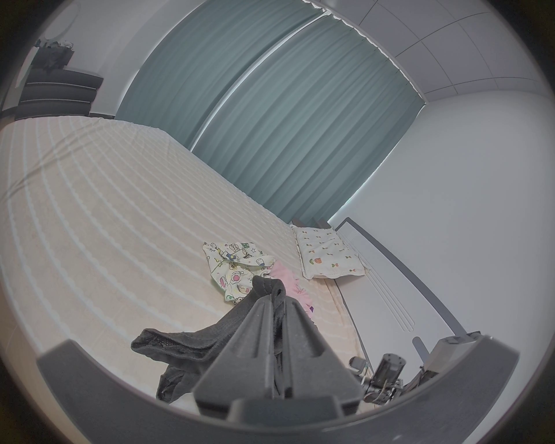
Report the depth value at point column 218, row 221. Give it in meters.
0.69
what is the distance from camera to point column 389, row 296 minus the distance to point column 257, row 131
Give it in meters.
-0.79
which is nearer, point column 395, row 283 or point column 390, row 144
point column 395, row 283
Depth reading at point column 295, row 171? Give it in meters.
1.59
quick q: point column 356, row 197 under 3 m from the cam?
Yep
